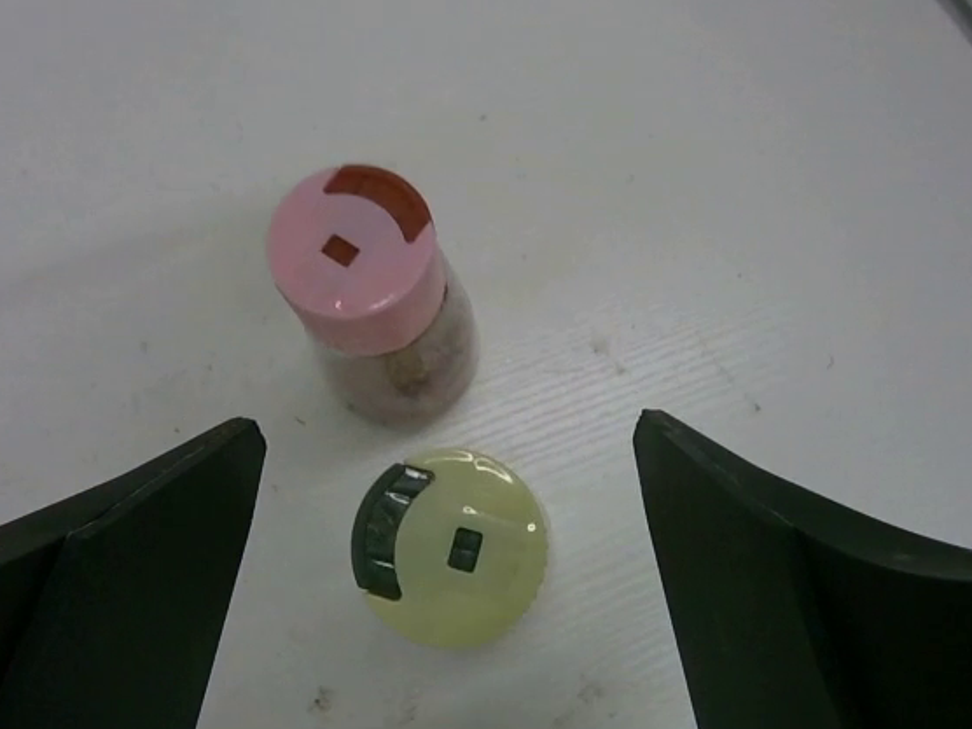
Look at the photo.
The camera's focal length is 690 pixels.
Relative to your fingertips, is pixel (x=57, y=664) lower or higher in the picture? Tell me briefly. In the picture, pixel (x=57, y=664) appears lower than the fingertips.
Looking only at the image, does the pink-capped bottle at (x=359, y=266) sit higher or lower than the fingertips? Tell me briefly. In the image, the pink-capped bottle at (x=359, y=266) appears higher than the fingertips.
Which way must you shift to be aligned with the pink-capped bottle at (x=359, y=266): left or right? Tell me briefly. Measured against the claw, the pink-capped bottle at (x=359, y=266) lies left.
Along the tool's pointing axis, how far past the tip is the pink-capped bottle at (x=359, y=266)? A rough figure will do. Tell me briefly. The approach-axis offset between the TCP and the pink-capped bottle at (x=359, y=266) is 2 inches.
